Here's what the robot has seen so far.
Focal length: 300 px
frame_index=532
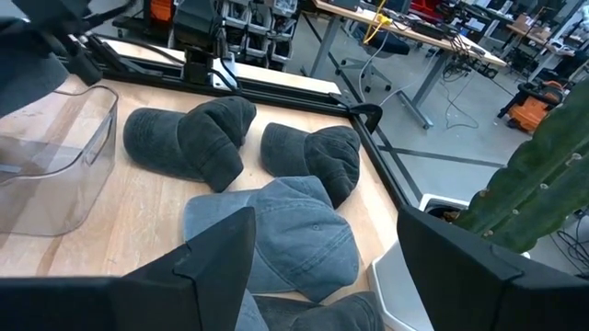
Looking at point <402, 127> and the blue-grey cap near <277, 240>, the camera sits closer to the blue-grey cap near <277, 240>.
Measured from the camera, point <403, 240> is 0.099 m away.
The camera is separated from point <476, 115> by 3.709 m.
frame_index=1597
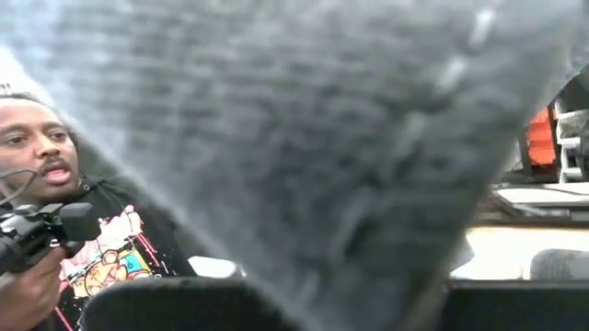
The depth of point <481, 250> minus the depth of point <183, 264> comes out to -0.274 m.
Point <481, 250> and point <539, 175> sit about 2.365 m from each other.
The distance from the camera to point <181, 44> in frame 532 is 0.562 m.
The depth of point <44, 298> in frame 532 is 0.034 m.
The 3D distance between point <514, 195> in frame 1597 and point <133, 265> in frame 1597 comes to 0.882 m.
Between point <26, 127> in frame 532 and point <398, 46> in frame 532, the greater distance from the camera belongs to point <398, 46> in frame 532.
